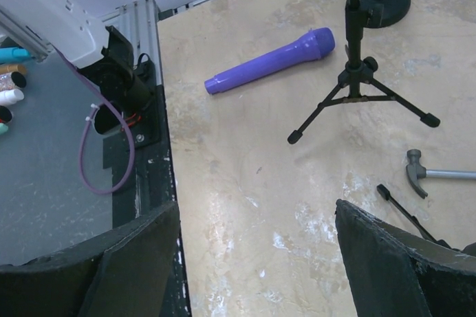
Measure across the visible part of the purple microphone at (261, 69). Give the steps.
Actual span ≈ 23.0 cm
Opposite edges: (210, 94), (333, 36)
Span in the image = √((333 - 210)² + (94 - 36)²) = 136 px
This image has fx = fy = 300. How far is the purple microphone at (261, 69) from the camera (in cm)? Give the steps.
Distance from the camera = focal length · actual span / span in the image = 300 · 23.0 / 136 = 50.7 cm
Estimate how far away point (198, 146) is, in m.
0.51
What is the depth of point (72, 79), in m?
0.66
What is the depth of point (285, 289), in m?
0.39
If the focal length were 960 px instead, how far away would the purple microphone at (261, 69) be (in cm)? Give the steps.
Distance from the camera = focal length · actual span / span in the image = 960 · 23.0 / 136 = 162.4 cm
